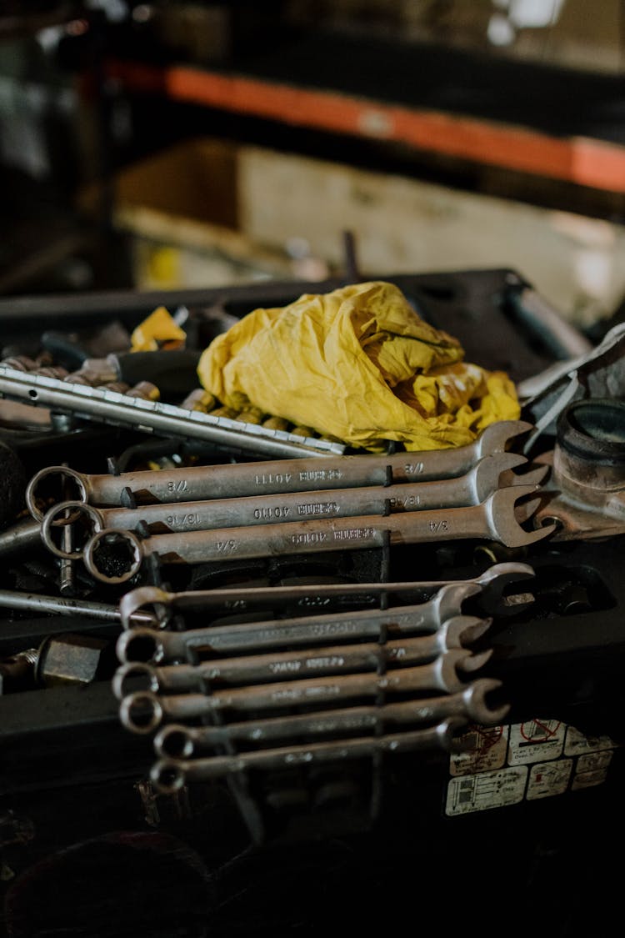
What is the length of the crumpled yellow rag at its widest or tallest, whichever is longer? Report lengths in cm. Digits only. 18.0
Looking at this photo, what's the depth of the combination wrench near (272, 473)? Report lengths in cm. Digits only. 71.9
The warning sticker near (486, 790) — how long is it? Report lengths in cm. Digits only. 4.5
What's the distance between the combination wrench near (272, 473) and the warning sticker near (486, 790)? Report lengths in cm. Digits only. 20.7
